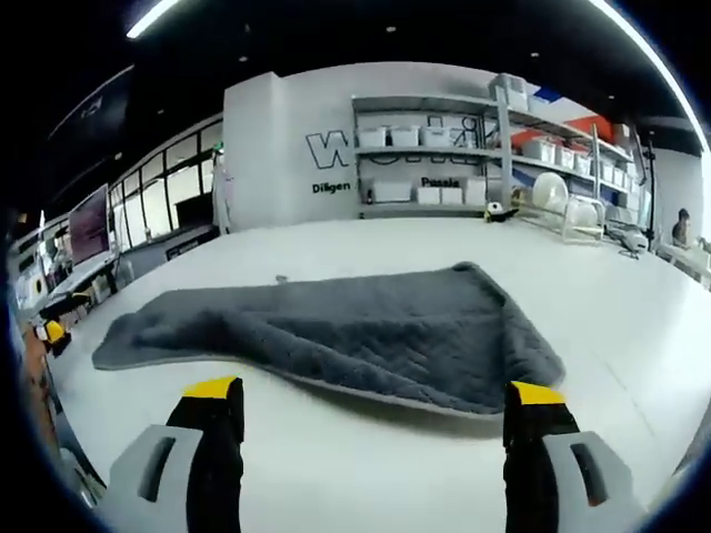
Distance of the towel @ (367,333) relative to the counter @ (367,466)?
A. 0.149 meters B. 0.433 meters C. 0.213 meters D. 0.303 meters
A
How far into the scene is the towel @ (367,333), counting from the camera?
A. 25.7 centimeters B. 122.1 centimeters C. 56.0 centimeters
A
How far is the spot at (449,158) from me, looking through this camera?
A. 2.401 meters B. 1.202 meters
A
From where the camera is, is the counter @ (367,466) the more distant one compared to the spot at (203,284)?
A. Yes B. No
B
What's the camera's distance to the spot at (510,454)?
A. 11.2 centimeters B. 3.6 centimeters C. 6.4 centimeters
C
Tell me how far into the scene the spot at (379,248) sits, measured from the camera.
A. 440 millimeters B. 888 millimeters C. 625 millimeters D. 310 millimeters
C
